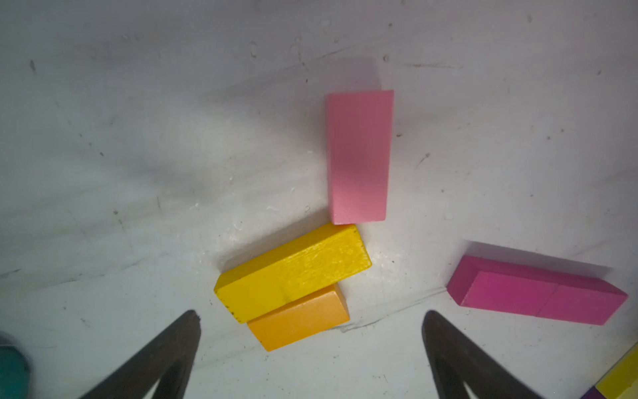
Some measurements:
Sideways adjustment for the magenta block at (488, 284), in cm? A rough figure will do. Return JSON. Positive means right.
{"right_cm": 11}

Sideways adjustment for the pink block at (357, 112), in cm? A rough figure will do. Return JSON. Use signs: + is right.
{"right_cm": 2}

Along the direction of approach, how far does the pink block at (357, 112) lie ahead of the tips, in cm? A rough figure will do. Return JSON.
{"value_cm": 4}

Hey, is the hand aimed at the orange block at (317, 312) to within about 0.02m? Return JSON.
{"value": false}

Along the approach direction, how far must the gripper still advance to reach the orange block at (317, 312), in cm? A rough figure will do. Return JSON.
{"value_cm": 3}

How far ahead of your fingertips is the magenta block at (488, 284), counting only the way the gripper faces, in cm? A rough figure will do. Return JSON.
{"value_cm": 4}

